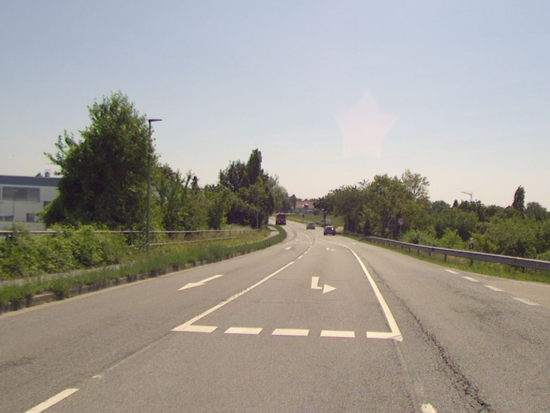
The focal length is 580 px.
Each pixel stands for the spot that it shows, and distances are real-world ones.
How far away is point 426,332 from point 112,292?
24.8 feet

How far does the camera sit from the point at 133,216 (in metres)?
25.8

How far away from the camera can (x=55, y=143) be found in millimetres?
26086

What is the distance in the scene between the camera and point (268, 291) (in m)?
13.6

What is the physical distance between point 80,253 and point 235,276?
5.14 meters

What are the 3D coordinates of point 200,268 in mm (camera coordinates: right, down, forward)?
(-2715, 2185, 20846)

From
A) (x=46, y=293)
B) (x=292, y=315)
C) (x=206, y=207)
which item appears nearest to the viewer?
(x=292, y=315)

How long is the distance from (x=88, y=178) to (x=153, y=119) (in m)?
3.81

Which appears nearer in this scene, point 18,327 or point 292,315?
point 18,327

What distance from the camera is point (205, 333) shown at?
7.99m

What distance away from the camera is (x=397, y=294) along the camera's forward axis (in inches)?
520

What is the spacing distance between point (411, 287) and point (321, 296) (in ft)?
10.9

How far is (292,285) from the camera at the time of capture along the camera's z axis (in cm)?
1500

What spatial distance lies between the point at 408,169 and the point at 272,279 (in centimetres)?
5343

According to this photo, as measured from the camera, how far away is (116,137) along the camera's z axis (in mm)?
25089

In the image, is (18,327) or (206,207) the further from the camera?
(206,207)

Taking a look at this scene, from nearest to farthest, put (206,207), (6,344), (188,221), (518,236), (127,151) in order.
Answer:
(6,344), (127,151), (188,221), (206,207), (518,236)

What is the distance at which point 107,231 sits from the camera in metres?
21.6

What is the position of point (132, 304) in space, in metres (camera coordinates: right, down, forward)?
(-2.72, 1.80, 10.98)

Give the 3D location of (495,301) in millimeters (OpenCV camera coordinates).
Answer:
(4786, 1986, 12296)

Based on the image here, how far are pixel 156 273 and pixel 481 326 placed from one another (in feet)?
37.9

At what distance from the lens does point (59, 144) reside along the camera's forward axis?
25.9m

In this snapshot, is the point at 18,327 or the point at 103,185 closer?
the point at 18,327
